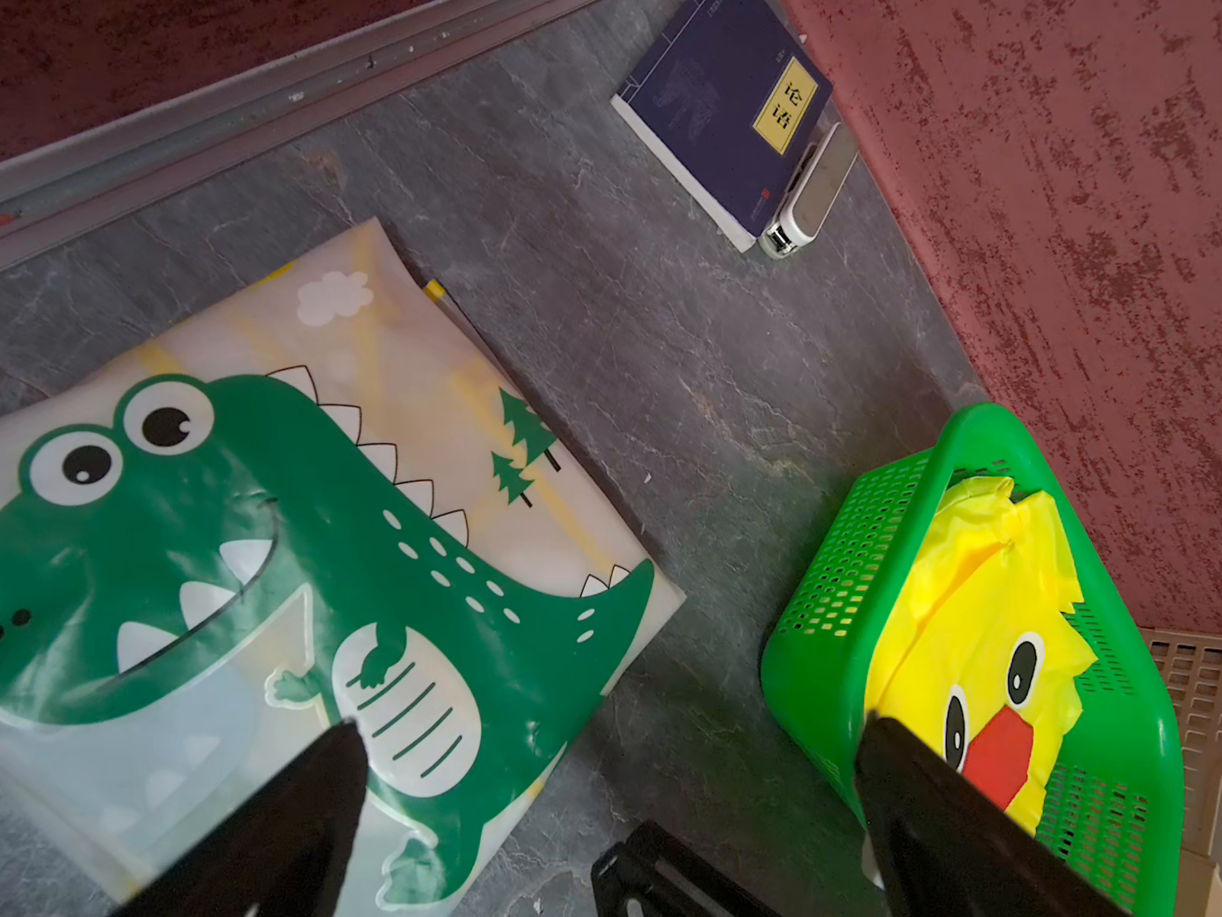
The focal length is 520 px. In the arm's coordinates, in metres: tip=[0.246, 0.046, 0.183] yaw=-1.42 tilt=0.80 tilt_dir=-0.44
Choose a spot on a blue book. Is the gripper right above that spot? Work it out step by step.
Blue book: pixel (722, 97)
Where the gripper would land: (452, 638)
Offset right in the picture ≈ 0.182 m
Offset up in the picture ≈ 0.334 m
Picture right, in the arm's axes = (cos(yaw), sin(yaw)) = (cos(-1.42), sin(-1.42)) = (0.150, -0.989)
Picture up, in the arm's axes = (-sin(yaw), cos(yaw)) = (0.989, 0.150)
Move = offset right × picture right + offset up × picture up = 0.182 × (0.150, -0.989) + 0.334 × (0.989, 0.150) = (0.358, -0.130) m
Goal = tip + move = (0.246, 0.046) + (0.358, -0.130) = (0.604, -0.084) m
Distance to move = √(0.358² + (-0.130)²) = 0.381 m
Lined up (within 0.02 m)? 0.381 ≥ 0.02, so no
